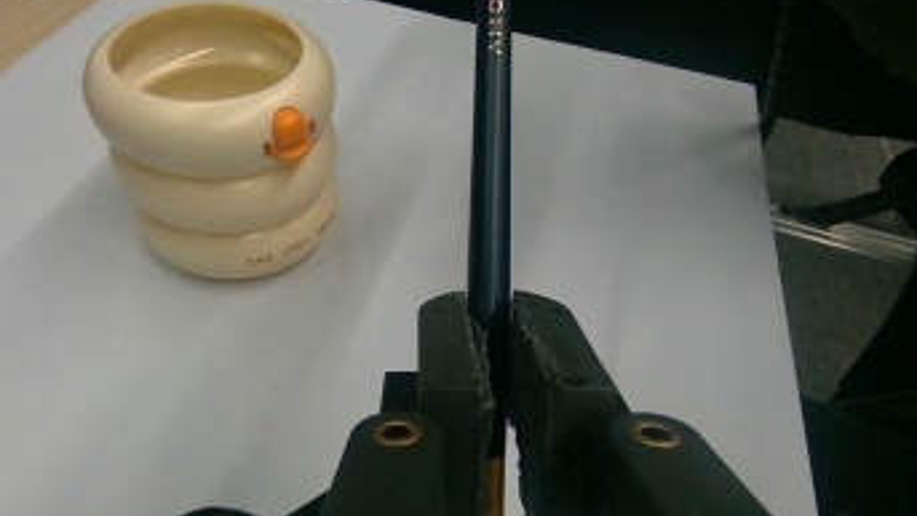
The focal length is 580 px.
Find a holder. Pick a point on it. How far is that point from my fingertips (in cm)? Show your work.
Where the fingertips would meet: at (487, 343), depth ≈ 11.4 cm
Holder: at (223, 145), depth ≈ 22.4 cm
Ahead = object depth − fingertip depth = 22.4 − 11.4 = 11.0 cm
Right of the fingertips ≈ -9.3 cm
Down from the fingertips ≈ -6.9 cm
Straight-line distance = √(ahead² + right² + down²) = √(11.0² + (-9.3)² + (-6.9)²) = 16.0 cm
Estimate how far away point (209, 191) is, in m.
0.242
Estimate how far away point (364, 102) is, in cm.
38.9
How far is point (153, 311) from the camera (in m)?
0.276
